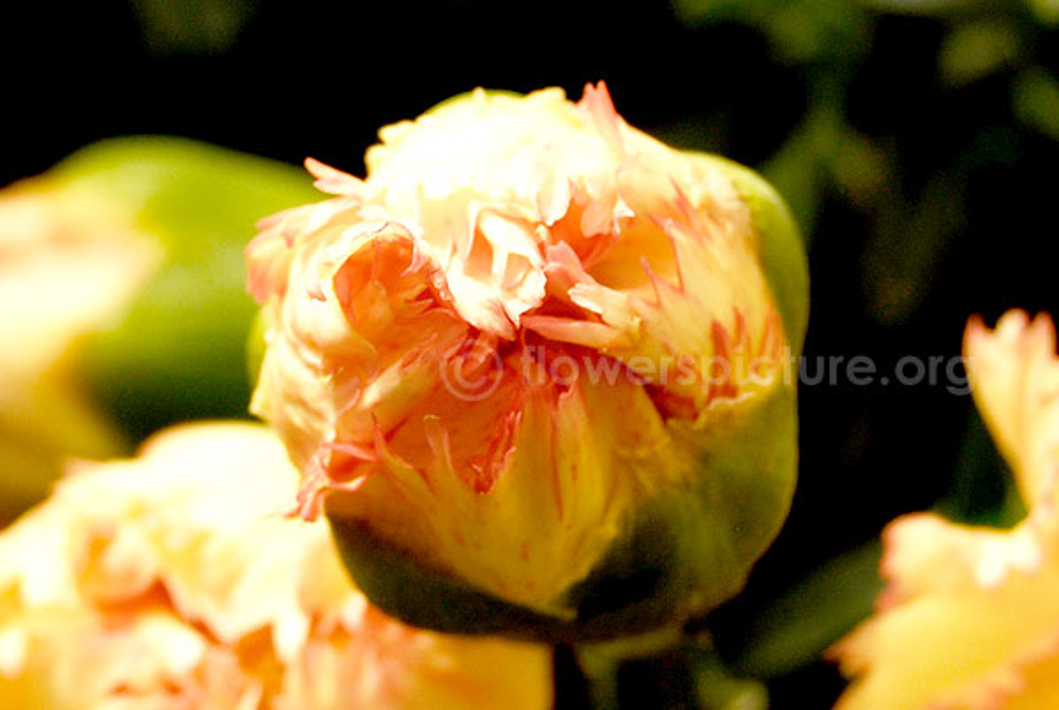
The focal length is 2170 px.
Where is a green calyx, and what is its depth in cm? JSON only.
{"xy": [638, 562], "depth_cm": 9.4}
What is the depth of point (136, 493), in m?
0.123
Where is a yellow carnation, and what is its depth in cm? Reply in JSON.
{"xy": [539, 361], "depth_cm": 8.8}
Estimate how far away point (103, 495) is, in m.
0.124
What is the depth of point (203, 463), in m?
0.126
